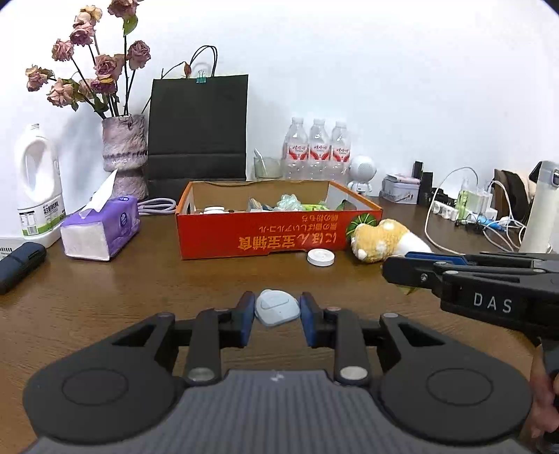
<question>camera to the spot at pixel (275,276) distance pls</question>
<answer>Looks like 348 mm.</answer>
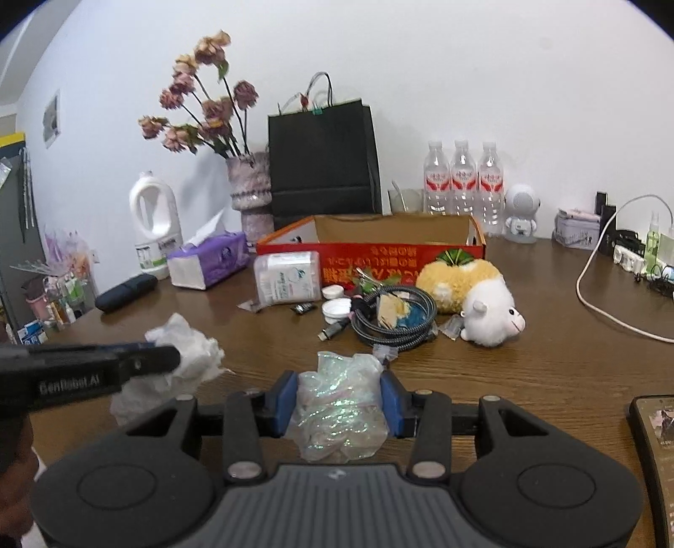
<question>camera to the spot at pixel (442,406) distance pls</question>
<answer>Looks like 86 mm.</answer>
